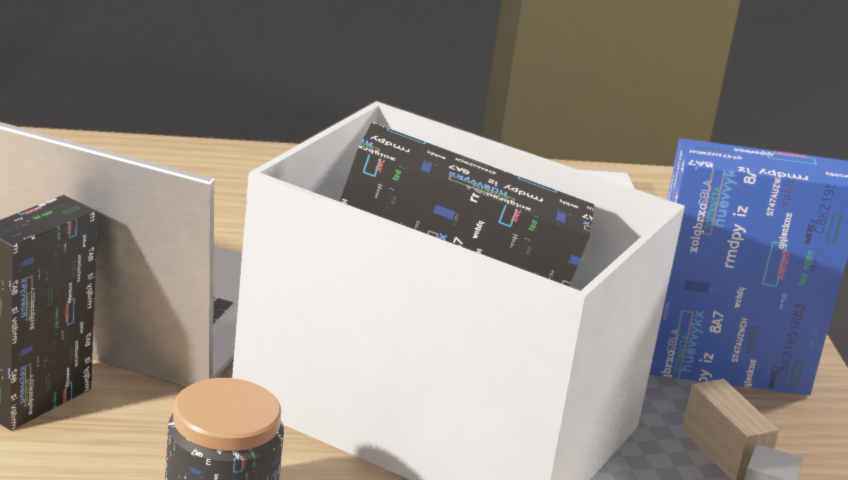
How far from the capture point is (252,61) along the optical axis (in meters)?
3.76

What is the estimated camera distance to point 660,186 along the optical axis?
1.98 meters

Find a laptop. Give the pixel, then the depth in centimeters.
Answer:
(138, 253), 142.7 centimeters

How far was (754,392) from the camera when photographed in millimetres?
1599

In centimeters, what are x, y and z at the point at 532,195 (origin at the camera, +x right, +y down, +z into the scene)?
(8.9, -3.7, 140.7)

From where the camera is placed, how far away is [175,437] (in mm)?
1282

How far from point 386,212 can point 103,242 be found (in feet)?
0.80

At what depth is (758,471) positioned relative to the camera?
1409mm

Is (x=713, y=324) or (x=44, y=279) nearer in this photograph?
(x=44, y=279)

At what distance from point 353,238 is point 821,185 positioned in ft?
1.43

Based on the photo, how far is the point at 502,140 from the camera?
3.01 meters

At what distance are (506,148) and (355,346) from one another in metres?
0.23

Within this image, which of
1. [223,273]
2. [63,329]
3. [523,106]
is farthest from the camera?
[523,106]

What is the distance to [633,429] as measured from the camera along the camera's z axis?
1511mm

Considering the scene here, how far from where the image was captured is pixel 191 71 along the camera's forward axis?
366.5cm

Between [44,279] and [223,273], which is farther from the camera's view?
[223,273]

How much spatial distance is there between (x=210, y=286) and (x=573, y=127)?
1.67 m

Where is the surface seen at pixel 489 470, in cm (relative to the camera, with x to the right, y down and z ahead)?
(5.2, 18.4, 136.3)

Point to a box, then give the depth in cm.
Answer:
(752, 266), 154.4 cm
